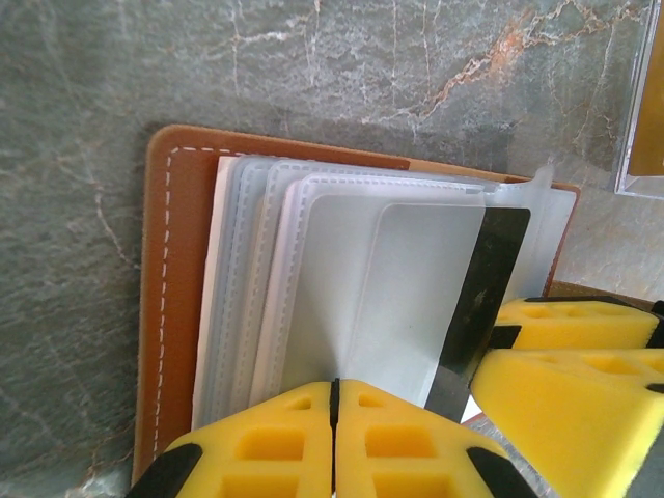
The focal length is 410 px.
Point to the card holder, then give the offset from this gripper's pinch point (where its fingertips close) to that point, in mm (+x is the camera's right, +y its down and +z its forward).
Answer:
(177, 312), offset (-28, -23, -21)

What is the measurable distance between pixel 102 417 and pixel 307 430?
0.130ft

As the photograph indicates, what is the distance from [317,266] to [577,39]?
0.390 feet

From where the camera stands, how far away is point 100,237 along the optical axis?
0.07 meters

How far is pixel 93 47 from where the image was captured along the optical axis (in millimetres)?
56

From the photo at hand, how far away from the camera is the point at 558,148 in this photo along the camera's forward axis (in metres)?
0.14

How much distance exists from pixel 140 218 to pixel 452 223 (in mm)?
66

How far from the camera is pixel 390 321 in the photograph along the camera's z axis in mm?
96

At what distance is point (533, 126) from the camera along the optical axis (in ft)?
0.43

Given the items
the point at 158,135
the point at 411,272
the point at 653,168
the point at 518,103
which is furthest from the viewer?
the point at 653,168

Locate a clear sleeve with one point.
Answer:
(312, 312)

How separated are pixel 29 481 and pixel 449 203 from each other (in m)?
0.10

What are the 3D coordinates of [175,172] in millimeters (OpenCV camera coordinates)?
(-24, -12, 65)

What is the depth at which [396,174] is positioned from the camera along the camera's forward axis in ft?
0.27

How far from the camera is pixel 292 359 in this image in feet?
0.27

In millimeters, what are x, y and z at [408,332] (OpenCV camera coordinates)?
(20, 20, 101)

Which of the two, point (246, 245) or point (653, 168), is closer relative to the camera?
point (246, 245)

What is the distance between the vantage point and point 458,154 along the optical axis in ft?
0.37

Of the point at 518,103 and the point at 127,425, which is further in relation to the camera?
the point at 518,103
